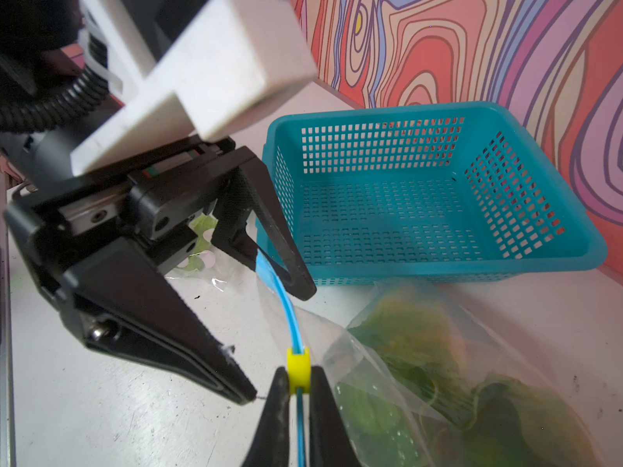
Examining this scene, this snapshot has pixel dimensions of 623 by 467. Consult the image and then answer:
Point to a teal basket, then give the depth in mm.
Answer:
(421,117), 414 mm

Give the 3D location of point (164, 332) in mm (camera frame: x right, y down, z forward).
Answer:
(-57, 36, 99)

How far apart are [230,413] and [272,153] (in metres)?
0.309

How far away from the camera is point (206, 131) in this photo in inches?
2.71

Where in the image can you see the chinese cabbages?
(421,364)

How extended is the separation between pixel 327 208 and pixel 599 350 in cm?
37.4

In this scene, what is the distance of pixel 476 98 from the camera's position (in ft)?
1.418

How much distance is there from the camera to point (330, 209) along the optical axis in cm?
45.0

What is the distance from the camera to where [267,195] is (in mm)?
151

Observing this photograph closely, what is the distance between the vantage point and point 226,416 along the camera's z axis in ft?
0.960

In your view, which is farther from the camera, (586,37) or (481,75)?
(481,75)

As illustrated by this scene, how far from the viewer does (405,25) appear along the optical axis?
0.464 m

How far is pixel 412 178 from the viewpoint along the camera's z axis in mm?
480

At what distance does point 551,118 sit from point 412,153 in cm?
17.5

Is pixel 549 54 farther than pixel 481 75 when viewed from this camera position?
No

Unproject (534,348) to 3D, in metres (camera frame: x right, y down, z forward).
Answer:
(0.266, 0.129, 0.330)

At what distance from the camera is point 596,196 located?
1.239 feet

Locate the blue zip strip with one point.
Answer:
(287, 307)

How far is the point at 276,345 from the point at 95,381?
22.9cm

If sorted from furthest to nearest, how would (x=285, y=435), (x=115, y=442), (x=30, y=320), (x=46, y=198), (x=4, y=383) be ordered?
1. (x=30, y=320)
2. (x=4, y=383)
3. (x=115, y=442)
4. (x=46, y=198)
5. (x=285, y=435)
